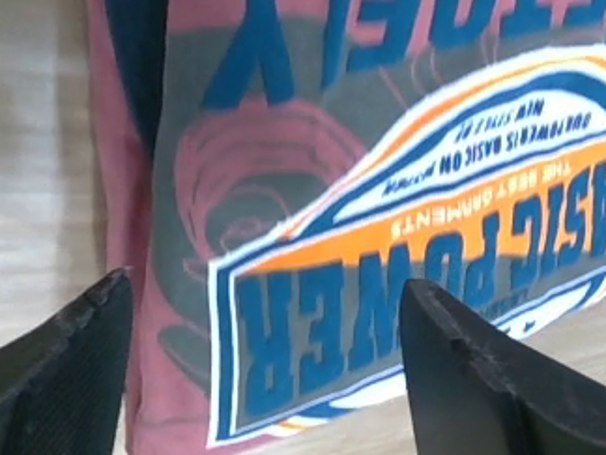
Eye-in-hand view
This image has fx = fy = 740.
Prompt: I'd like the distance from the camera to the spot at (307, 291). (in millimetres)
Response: about 183 millimetres

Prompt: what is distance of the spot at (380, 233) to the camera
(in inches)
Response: about 7.4 inches

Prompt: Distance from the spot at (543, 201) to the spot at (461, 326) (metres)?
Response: about 0.125 metres

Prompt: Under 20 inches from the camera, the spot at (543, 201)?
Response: yes

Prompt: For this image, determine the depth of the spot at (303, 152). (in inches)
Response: about 6.3 inches

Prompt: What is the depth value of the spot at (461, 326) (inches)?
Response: about 4.4 inches

